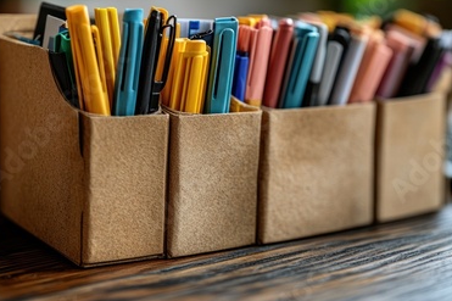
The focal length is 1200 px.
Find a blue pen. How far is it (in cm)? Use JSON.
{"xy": [128, 63], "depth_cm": 72.4}
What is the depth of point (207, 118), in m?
0.76
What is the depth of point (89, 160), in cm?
72.8
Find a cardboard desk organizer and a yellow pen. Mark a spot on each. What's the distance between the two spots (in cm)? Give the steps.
Cardboard desk organizer: pixel (193, 165), depth ≈ 76.1 cm
Yellow pen: pixel (87, 61), depth ≈ 72.2 cm
Difference across the image ≈ 8.9 cm
Depth difference = 76.1 - 72.2 = 3.9 cm
Straight-line distance = √(difference across the image² + depth difference²) = √(8.9² + 3.9²) = 9.7 cm
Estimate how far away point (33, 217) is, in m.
0.80
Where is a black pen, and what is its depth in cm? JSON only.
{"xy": [149, 61], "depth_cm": 73.1}
